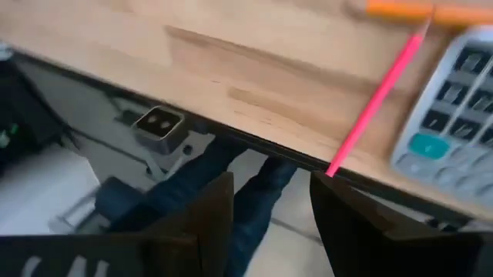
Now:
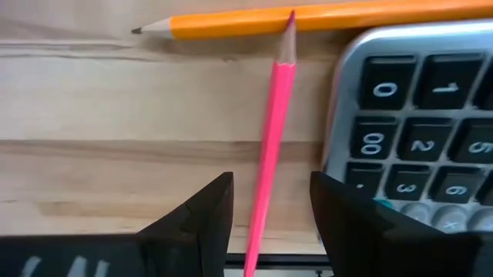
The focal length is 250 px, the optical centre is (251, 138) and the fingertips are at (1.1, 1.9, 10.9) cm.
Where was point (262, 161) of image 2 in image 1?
[374, 97]
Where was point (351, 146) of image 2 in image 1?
[436, 97]
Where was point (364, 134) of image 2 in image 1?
[447, 90]
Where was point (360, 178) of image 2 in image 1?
[436, 115]
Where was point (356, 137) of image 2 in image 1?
[441, 91]
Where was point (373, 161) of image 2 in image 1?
[448, 108]
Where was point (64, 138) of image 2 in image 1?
[269, 51]
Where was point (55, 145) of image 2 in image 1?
[261, 53]
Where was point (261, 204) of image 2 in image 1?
[361, 122]
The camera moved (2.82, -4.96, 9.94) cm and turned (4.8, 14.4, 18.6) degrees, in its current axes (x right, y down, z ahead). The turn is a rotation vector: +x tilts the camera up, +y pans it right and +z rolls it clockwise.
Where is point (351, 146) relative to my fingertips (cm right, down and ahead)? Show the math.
Same point in image 1: (436, 97)
Lens distortion: small
With the camera's turn undone = (436, 97) rotated by (-4.8, -14.4, -18.6) degrees = (336, 82)
Shift in y = 82 - 146 = -64 px
Pixels from centre = 82 - 138 = -56 px
Depth = (focal length * move down - pixels from centre * move ahead) / shift = (250 * (-4.96) - (-56) * 9.94) / (-64) = (-1240 - (-556.64)) / (-64) = -683.36 / (-64) = 10.7 cm
Right of the camera = (x - centre x) * depth / focal length = (351 - 251) * 10.7 / 250 = 4.3 cm
Down from the camera = (y - centre y) * depth / focal length = (146 - 138) * 10.7 / 250 = 0.3 cm
Offset = (right, down, depth) - fingertips = (4.3, 0.3, 10.7) - (1.1, 1.9, 10.9) = (3.2, -1.6, -0.2) cm
If I closed now, would that point be between the fingertips? maybe
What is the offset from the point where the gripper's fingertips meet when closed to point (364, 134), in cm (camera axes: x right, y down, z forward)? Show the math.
Same point in image 1: (447, 90)
Lens distortion: small
With the camera's turn undone = (447, 90) rotated by (-4.8, -14.4, -18.6) degrees = (342, 74)
Shift in y = 74 - 134 = -60 px
Pixels from centre = 74 - 138 = -64 px
Depth = (focal length * move down - pixels from centre * move ahead) / shift = (250 * (-4.96) - (-64) * 9.94) / (-60) = (-1240 - (-636.16)) / (-60) = -603.84 / (-60) = 10.1 cm
Right of the camera = (x - centre x) * depth / focal length = (364 - 251) * 10.1 / 250 = 4.6 cm
Down from the camera = (y - centre y) * depth / focal length = (134 - 138) * 10.1 / 250 = -0.2 cm
Offset = (right, down, depth) - fingertips = (4.6, -0.2, 10.1) - (1.1, 1.9, 10.9) = (3.5, -2.1, -0.8) cm
If I closed now, would that point be between the fingertips? no
